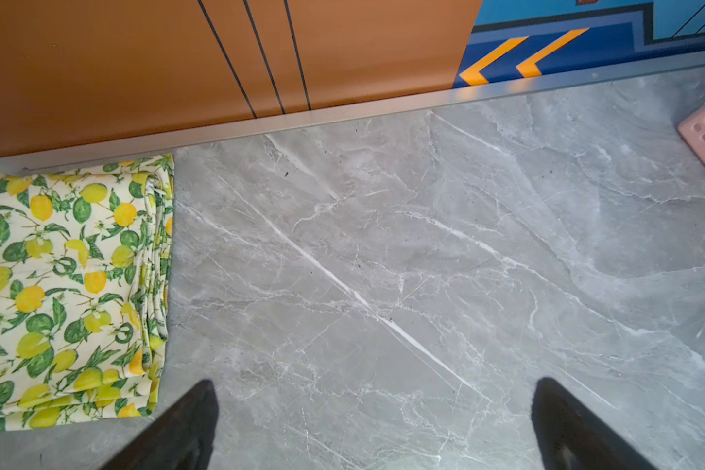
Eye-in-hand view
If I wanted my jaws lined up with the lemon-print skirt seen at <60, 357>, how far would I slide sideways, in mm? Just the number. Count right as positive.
-295
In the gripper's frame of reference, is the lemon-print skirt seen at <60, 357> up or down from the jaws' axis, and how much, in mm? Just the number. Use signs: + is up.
-161
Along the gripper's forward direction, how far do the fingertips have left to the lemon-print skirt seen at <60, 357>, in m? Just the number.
0.150
